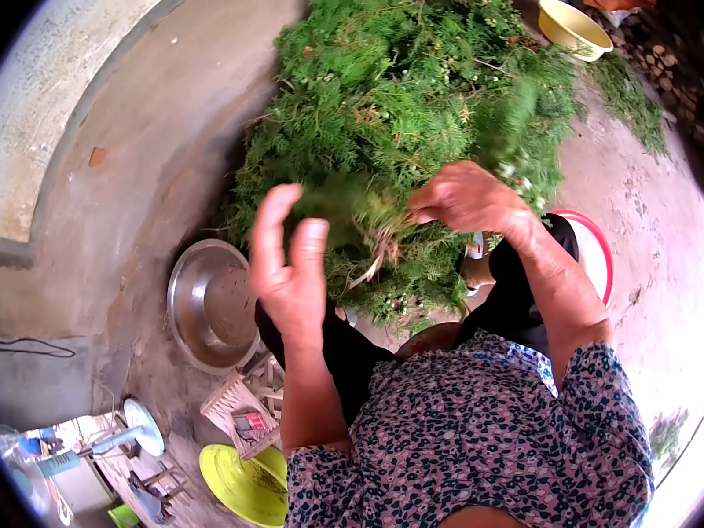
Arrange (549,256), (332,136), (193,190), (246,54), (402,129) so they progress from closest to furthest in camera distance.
(549,256), (332,136), (402,129), (246,54), (193,190)

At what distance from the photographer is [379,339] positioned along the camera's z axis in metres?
0.84

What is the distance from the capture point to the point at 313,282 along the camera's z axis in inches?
9.08

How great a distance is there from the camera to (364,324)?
2.807 ft

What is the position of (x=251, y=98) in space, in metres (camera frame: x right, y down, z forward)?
(-0.365, -0.586, 0.785)

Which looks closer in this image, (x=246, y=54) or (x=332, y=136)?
(x=332, y=136)

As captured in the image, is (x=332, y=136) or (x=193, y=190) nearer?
(x=332, y=136)

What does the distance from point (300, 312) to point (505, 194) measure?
8.70 inches

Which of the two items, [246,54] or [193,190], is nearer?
[246,54]

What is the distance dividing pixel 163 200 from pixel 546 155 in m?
1.39

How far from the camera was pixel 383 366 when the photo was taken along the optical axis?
1.549ft

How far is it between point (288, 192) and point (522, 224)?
22.3cm

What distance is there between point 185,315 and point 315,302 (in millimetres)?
987

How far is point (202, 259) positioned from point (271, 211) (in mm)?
925

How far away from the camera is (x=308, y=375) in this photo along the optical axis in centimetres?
26.3

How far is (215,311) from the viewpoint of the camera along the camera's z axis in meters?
0.99

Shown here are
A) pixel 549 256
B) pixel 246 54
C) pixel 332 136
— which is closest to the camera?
pixel 549 256

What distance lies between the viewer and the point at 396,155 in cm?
53.9

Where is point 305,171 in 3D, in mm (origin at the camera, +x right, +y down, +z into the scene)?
(-107, -212, 590)

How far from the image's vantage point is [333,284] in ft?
2.17

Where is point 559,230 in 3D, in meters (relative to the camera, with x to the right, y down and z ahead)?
(0.341, -0.055, 0.348)

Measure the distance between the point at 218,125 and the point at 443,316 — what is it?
988 mm

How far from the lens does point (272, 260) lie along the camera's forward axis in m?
0.22
